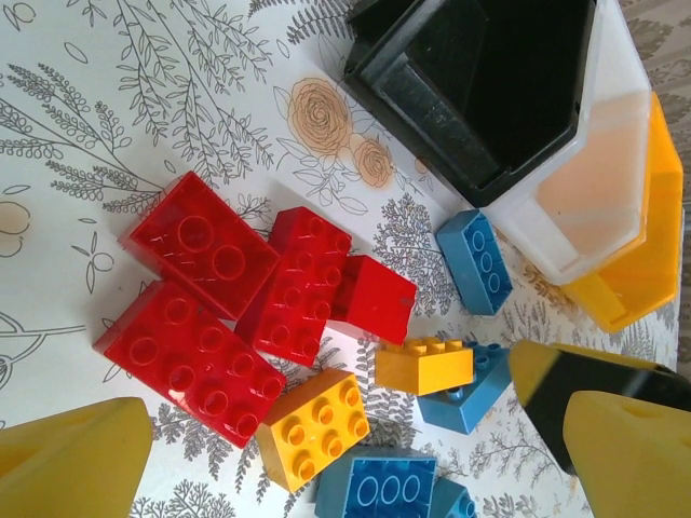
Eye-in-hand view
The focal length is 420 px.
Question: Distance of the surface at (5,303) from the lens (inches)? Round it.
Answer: 5 inches.

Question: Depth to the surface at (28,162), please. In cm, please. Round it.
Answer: About 13 centimeters from the camera.

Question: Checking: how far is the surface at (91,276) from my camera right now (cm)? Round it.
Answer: I'd estimate 15 centimeters.

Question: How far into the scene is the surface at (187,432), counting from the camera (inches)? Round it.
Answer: 6 inches, roughly.

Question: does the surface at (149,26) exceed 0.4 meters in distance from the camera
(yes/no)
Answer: No

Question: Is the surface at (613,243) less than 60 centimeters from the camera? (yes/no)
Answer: Yes

